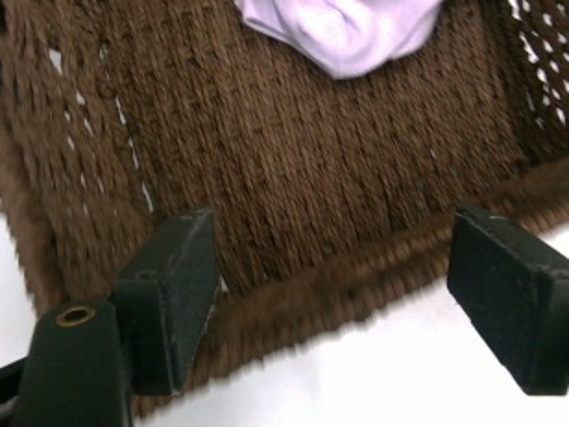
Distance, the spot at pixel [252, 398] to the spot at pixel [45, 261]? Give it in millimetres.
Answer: 155 millimeters.
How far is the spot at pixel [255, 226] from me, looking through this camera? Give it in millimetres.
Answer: 231 millimeters.
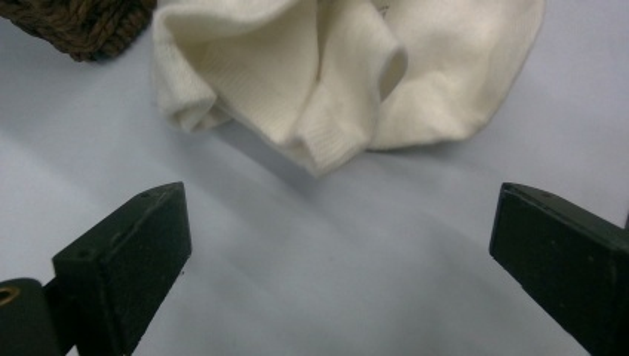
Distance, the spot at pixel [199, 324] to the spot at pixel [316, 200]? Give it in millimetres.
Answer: 58 millimeters.
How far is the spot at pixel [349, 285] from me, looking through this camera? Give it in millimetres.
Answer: 111 millimeters.
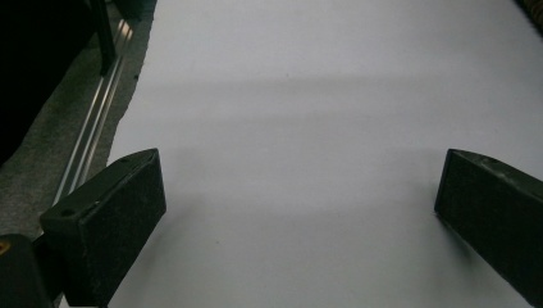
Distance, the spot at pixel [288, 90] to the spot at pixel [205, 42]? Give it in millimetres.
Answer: 63 millimeters.
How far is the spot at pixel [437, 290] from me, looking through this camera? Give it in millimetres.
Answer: 95 millimeters.
